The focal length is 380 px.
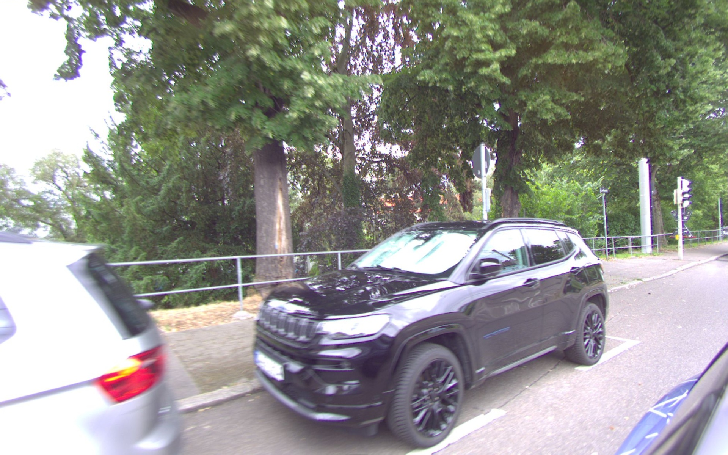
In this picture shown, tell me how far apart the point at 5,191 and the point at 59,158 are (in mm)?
4231

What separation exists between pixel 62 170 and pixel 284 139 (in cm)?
3393

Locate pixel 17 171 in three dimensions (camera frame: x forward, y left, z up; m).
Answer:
(32.67, 29.65, 4.30)

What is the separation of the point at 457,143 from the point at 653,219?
55.8 ft

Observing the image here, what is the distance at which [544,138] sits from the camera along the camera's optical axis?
11635mm

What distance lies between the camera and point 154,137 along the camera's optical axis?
856 cm

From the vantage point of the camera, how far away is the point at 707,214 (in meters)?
31.0

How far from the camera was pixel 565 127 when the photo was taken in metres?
11.6

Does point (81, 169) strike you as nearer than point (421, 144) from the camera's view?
No

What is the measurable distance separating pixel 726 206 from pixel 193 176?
36440 millimetres

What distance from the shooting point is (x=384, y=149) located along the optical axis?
18059 millimetres

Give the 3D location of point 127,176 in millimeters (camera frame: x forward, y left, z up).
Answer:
(14616, 9011, 1763)

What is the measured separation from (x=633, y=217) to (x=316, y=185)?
18.6m

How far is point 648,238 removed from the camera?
18.8 meters

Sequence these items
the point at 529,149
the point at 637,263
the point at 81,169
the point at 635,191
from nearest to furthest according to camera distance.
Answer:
the point at 529,149 → the point at 637,263 → the point at 81,169 → the point at 635,191

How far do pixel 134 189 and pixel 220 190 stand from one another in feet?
12.6

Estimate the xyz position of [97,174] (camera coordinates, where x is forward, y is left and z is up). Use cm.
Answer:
(1557, 1082, 193)

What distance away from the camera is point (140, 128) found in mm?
10657

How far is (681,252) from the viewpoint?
19010 millimetres

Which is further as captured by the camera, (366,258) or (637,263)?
(637,263)

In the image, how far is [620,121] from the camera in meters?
10.4

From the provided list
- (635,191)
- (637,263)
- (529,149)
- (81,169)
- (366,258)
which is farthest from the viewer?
(635,191)

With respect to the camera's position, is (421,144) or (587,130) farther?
(421,144)
